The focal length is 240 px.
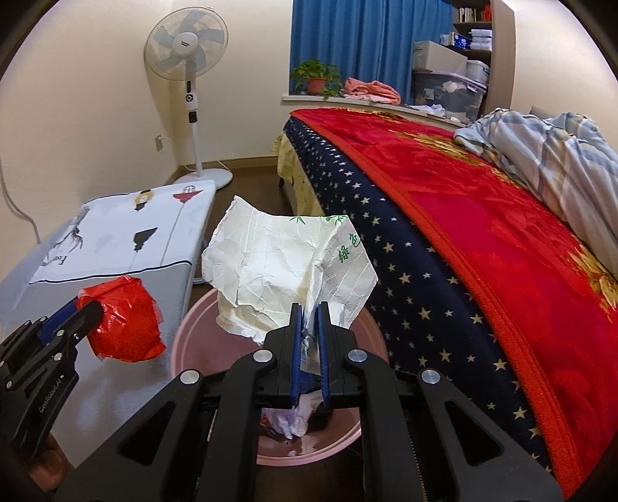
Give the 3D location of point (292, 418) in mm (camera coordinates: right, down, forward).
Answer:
(-27, 278, 331)

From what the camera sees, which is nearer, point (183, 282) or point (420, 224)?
point (420, 224)

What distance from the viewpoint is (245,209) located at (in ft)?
0.515

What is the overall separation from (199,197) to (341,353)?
50.0 cm

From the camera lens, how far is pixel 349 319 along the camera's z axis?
0.467 ft

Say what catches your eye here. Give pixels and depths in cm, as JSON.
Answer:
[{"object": "pink bin", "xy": [185, 347], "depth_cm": 23.9}]

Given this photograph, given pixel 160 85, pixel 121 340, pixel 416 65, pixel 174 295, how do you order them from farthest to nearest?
pixel 416 65 → pixel 160 85 → pixel 174 295 → pixel 121 340

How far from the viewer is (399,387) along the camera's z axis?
67 millimetres

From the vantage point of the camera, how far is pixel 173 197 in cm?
48.6

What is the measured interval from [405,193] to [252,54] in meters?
1.439

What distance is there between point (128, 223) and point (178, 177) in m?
1.070

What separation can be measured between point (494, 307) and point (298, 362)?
147 mm

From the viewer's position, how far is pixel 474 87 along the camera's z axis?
1306mm

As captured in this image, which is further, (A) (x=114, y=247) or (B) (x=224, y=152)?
(B) (x=224, y=152)

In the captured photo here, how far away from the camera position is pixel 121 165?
696 mm

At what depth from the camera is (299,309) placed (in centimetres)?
11.3

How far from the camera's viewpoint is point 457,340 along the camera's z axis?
13.9 centimetres

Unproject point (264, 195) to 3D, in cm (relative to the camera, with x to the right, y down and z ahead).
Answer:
(-23.7, -31.3, 124.8)
